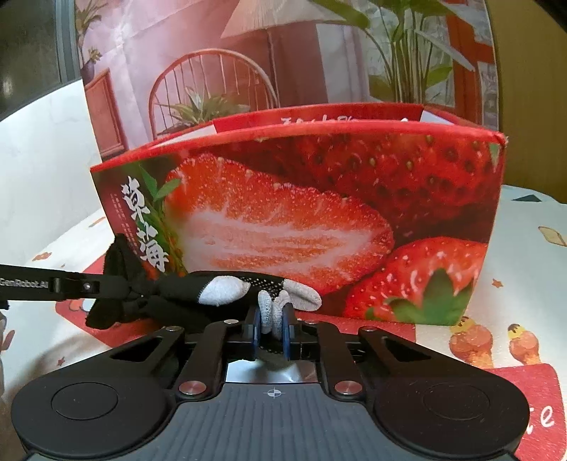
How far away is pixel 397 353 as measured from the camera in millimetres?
73

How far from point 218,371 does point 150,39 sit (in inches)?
33.65

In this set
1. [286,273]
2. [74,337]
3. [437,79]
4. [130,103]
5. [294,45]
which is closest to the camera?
[286,273]

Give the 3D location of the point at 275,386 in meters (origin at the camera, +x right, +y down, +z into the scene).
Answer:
(0.001, 0.034, 0.058)

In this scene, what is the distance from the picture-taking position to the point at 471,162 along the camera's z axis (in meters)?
0.095

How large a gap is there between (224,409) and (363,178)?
11.6cm

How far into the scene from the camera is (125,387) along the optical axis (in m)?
0.051

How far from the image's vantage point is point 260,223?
16.2cm

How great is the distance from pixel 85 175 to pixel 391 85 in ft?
3.999

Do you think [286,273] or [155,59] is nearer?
[286,273]

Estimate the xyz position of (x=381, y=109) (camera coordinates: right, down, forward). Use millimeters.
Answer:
(140, -174, 282)

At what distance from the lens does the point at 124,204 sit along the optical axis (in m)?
0.204

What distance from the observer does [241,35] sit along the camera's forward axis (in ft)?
1.556

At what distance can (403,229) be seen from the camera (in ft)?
0.425

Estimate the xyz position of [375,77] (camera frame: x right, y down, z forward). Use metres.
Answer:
(0.220, -0.357, 0.443)

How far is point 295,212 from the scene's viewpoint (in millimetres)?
149

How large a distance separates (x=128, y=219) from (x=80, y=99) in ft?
3.785

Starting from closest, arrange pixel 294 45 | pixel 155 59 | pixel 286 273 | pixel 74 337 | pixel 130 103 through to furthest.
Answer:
pixel 286 273, pixel 74 337, pixel 294 45, pixel 155 59, pixel 130 103

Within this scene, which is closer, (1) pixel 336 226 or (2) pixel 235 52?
(1) pixel 336 226

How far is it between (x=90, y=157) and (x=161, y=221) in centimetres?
112.6

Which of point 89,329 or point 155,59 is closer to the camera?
point 89,329

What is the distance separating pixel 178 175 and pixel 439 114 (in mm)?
241

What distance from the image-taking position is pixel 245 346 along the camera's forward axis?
8.8 cm
